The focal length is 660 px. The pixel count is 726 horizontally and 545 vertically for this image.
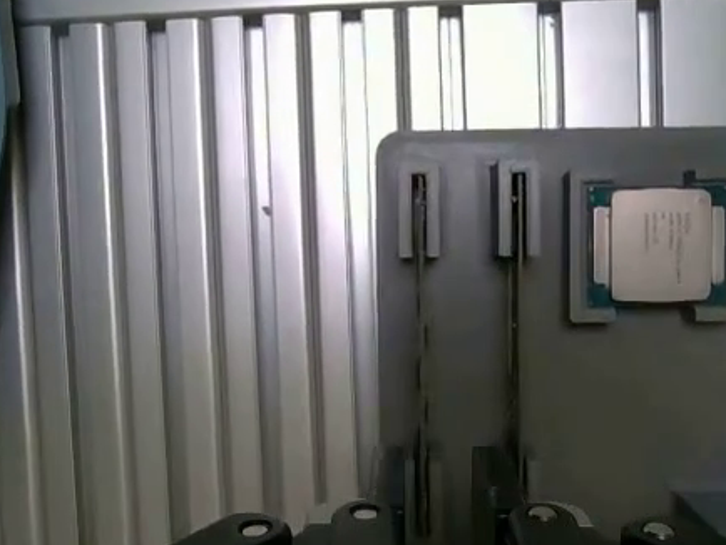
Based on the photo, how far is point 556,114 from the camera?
0.263m

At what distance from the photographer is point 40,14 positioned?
277 mm

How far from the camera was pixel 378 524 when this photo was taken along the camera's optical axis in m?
0.108

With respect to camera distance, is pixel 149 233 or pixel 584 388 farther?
pixel 149 233

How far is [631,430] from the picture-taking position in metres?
0.255

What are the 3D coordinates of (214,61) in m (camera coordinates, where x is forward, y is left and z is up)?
(0.274, 0.061, 0.087)

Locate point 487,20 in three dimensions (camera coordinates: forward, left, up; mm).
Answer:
(264, -50, 102)

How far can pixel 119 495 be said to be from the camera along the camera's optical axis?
0.281 m

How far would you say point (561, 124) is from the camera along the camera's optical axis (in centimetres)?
26.3

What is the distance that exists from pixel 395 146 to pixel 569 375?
114 mm

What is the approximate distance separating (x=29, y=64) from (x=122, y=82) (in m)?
0.041

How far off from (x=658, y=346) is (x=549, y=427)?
0.174ft

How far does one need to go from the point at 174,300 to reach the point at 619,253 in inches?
7.06

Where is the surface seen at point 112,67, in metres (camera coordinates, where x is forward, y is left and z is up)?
(0.278, 0.104, 0.085)

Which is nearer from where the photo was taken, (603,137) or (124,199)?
(603,137)

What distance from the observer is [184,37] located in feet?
0.898

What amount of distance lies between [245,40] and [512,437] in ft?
0.638

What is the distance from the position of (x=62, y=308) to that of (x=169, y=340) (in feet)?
0.154

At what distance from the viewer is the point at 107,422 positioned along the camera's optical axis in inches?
11.05

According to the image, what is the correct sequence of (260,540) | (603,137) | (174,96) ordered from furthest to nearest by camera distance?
(174,96)
(603,137)
(260,540)

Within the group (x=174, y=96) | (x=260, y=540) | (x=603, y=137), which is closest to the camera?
(x=260, y=540)

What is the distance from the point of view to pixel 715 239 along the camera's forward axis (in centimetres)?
23.9
